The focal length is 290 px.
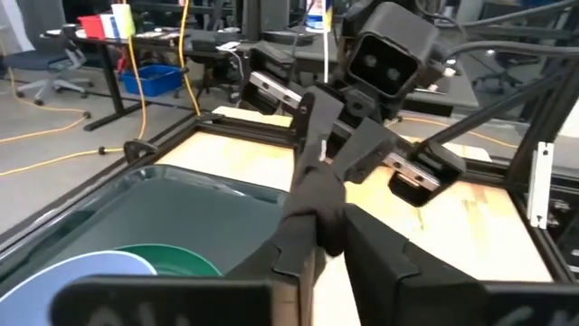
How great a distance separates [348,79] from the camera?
0.751 feet

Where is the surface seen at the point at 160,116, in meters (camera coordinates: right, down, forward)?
(-1.302, -0.490, 2.887)

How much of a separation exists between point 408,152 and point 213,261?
30.8cm

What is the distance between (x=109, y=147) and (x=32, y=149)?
57.1 centimetres

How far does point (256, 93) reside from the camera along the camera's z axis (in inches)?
10.06

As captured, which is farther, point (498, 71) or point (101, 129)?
point (498, 71)

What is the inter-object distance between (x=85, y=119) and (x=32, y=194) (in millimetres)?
1184

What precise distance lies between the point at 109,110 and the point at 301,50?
108.36 inches

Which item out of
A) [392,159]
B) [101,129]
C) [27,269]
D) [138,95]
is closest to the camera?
[392,159]

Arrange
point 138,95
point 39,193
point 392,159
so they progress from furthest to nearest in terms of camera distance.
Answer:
1. point 138,95
2. point 39,193
3. point 392,159

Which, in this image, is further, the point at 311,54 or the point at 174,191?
the point at 311,54

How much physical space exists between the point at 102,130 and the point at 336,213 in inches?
119.49

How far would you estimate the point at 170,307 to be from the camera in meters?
0.036

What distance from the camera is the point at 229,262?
41.4 centimetres

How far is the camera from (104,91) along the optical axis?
338.6cm

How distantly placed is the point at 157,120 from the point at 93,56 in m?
1.648

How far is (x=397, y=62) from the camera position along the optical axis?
0.200 meters

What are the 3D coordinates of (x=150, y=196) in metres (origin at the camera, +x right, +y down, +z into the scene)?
(-0.255, 0.056, 0.525)

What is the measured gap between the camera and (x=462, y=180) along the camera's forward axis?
0.612m

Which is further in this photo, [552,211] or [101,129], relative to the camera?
[101,129]

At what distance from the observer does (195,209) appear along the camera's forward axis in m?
0.503

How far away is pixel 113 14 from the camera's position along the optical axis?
2.022 meters

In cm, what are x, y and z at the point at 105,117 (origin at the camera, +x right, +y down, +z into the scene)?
(-177.9, -46.3, 276.6)
